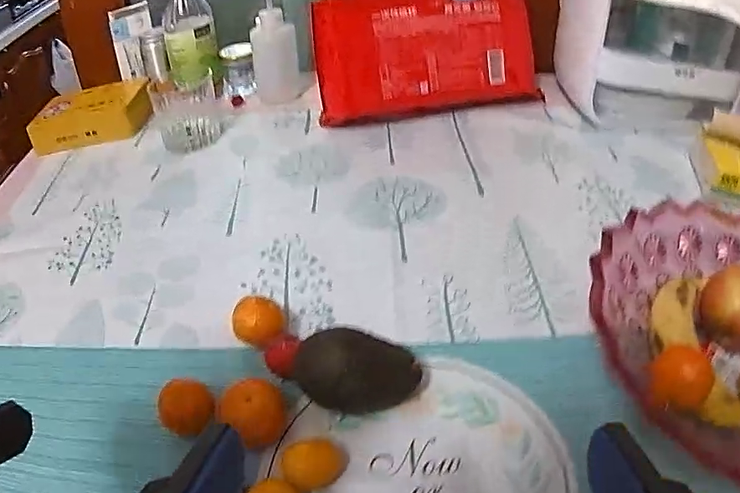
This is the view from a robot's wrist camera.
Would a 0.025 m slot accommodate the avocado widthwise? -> no
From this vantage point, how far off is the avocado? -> 0.313 m
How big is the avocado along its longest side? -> 0.081 m
